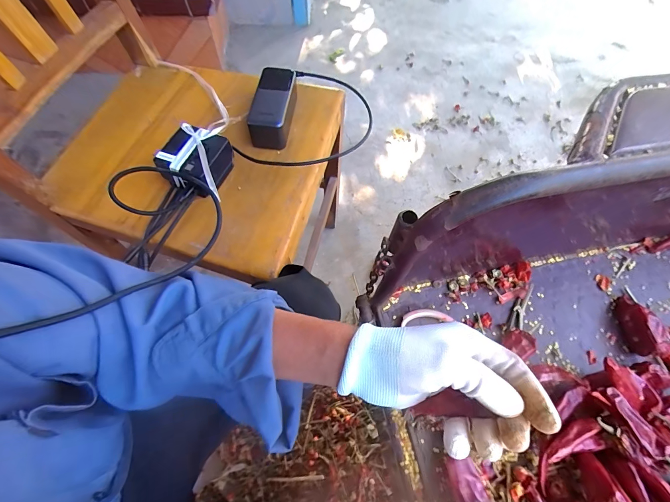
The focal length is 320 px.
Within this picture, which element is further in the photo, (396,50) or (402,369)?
(396,50)

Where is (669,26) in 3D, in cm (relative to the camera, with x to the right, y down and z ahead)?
(152.4, -102.6, 143.0)

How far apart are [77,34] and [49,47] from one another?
0.04 m

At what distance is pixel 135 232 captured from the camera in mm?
439

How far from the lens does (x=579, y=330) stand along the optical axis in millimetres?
399

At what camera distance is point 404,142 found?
3.575 ft

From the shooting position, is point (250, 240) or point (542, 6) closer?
point (250, 240)

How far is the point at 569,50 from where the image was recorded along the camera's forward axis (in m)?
1.35

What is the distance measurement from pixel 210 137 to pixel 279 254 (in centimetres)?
19.4

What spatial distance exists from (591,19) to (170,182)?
6.409 ft

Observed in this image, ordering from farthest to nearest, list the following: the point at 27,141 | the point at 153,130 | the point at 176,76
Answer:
1. the point at 27,141
2. the point at 176,76
3. the point at 153,130

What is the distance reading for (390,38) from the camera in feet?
4.31

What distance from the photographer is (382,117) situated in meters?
1.12

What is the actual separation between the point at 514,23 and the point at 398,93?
713mm

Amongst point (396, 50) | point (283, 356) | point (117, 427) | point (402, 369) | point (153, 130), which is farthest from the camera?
point (396, 50)

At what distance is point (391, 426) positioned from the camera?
0.35m

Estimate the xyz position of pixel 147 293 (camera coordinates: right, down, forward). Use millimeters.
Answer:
(-181, 40, 306)

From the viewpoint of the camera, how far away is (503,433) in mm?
220

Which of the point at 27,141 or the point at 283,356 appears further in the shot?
the point at 27,141

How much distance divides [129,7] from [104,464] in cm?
68.0

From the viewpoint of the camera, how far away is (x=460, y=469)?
1.020 ft

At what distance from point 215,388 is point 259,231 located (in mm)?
202

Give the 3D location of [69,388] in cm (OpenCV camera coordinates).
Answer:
(-21.8, 11.3, 26.2)
